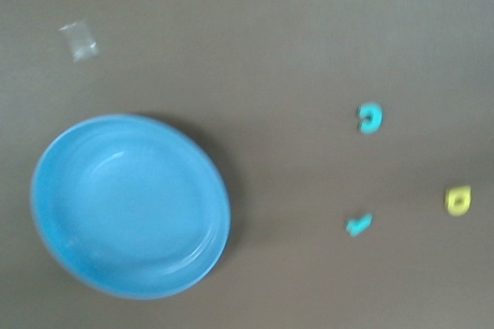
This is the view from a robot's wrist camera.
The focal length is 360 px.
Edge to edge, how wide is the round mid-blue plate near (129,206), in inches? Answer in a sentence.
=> The round mid-blue plate near (129,206) is approximately 7.8 inches in width.
